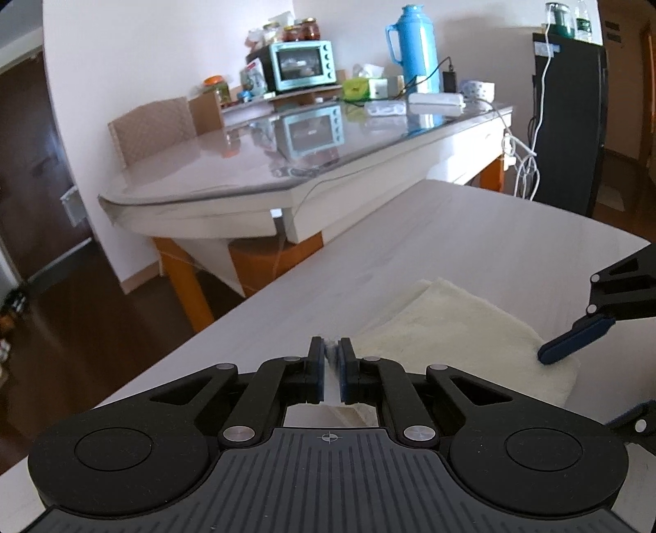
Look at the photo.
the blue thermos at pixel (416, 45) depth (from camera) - 77 centimetres.
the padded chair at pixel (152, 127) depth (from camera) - 120 centimetres.
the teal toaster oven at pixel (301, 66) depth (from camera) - 153 centimetres.
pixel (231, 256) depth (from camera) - 36 centimetres.
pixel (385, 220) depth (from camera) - 39 centimetres.
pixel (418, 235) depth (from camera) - 34 centimetres.
